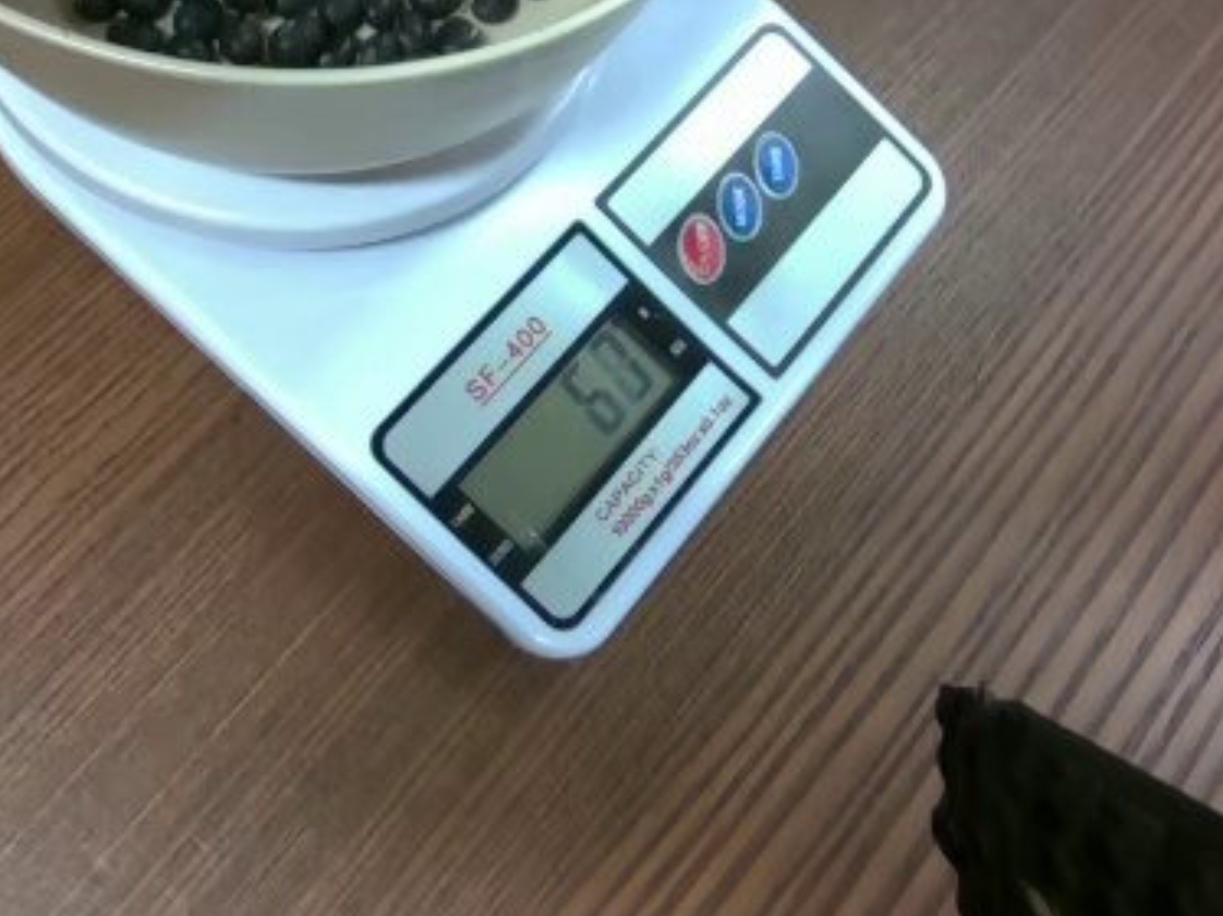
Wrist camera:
length of the display (inches)	2.0
spatial distance the display at [583, 420] to the scale at [534, 318] (inches)	0.9
the display_width (inches)	0.8
camera range to the scale (inches)	8.8
the display distance to camera (inches)	8.7
